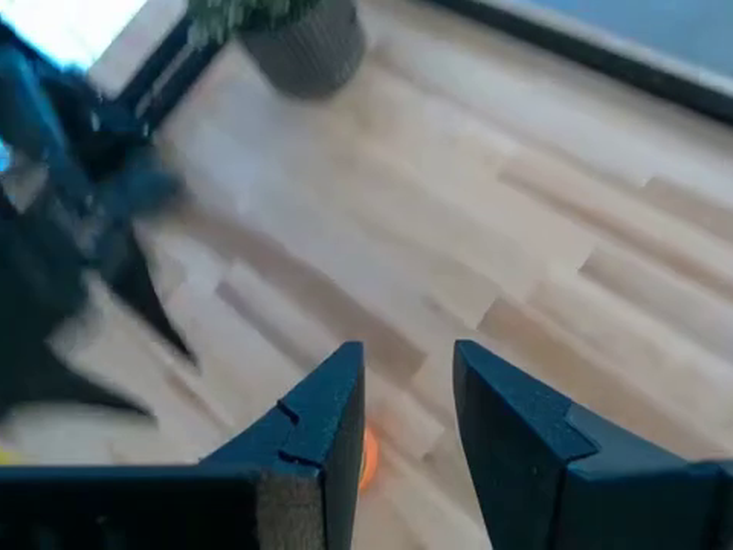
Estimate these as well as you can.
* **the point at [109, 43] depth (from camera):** 0.701 m.
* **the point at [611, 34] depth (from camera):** 0.494 m.
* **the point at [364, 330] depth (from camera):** 0.480 m.
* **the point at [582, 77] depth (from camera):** 0.491 m.
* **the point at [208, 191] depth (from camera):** 0.583 m.
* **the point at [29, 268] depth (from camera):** 0.182 m.
